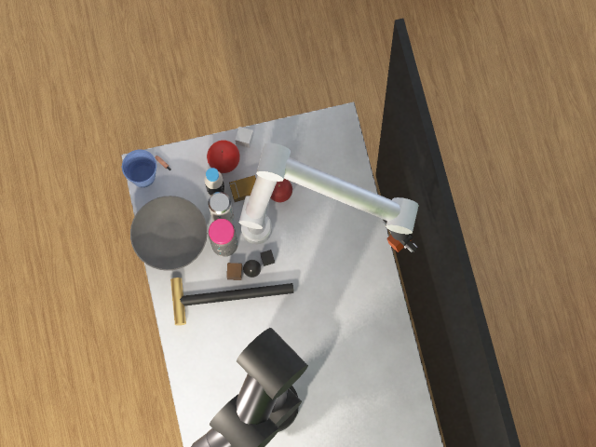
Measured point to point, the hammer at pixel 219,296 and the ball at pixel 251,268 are 10 cm apart.
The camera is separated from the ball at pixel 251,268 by 342 cm.
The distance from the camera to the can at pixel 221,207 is 336 cm.
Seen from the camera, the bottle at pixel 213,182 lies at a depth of 340 cm.
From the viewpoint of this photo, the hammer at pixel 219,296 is 342 cm away.
